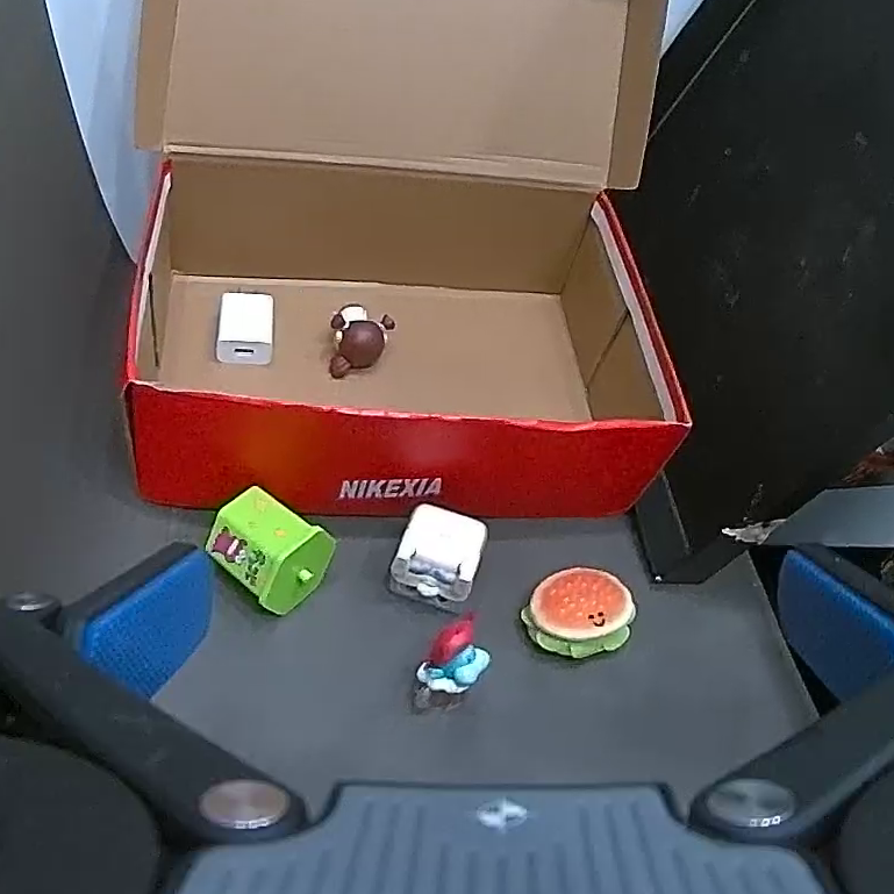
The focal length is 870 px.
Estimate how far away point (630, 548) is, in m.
0.550
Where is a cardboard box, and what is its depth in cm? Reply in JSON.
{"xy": [401, 54], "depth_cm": 56.2}
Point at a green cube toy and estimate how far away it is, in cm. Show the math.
Pixel: (259, 542)
Opposite edges: (226, 504), (314, 589)
Size in the image = sqrt((314 - 226)**2 + (589 - 504)**2) = 122 px
Real size ~ 6.5 cm
Distance from the camera = focal length * real size / size in the image = 870 * 6.5 / 122 = 46.4 cm
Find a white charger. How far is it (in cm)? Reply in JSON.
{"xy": [247, 316], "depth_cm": 57.8}
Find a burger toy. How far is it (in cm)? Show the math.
Pixel: (581, 610)
Opposite edges: (530, 598), (629, 627)
Size in the image = sqrt((629 - 530)**2 + (627 - 598)**2) = 103 px
Real size ~ 5.8 cm
Distance from the camera = focal length * real size / size in the image = 870 * 5.8 / 103 = 49.0 cm
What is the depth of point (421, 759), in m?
0.408
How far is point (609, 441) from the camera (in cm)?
49.1
